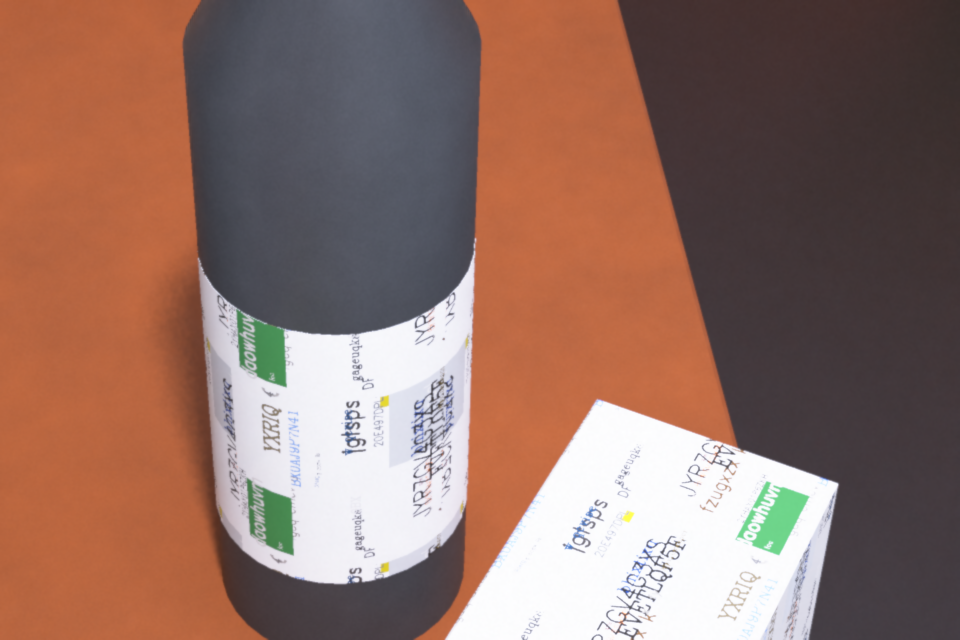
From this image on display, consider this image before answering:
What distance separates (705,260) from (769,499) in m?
1.357

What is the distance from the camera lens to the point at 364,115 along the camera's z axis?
65.3cm

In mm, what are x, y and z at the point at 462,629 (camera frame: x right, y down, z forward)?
(-4, 71, 536)

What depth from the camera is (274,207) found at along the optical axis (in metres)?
0.675

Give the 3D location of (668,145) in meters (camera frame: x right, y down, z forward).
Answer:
(0.164, -0.152, 2.027)

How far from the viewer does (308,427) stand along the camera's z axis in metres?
0.734

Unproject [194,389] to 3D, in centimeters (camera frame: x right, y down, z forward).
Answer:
(-11.1, 2.7, 90.7)

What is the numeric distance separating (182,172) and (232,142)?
34.2cm

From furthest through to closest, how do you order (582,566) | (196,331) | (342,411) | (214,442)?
(196,331) > (214,442) > (342,411) > (582,566)

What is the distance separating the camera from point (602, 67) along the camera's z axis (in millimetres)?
1067

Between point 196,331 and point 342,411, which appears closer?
point 342,411

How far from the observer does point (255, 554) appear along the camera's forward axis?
789mm

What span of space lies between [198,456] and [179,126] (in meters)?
0.202

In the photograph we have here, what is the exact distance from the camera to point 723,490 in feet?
1.870

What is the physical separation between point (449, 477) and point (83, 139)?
0.318 metres

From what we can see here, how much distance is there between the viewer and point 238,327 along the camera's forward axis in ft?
2.357

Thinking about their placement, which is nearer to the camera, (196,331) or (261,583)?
(261,583)

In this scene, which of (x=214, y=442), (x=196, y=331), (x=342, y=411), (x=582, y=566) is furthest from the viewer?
(x=196, y=331)

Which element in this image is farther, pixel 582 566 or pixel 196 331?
pixel 196 331

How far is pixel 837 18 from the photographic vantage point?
7.129 feet

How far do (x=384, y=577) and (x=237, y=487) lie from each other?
0.059m

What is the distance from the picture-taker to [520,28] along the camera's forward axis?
1.087m

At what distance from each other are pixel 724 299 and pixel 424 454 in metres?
1.148
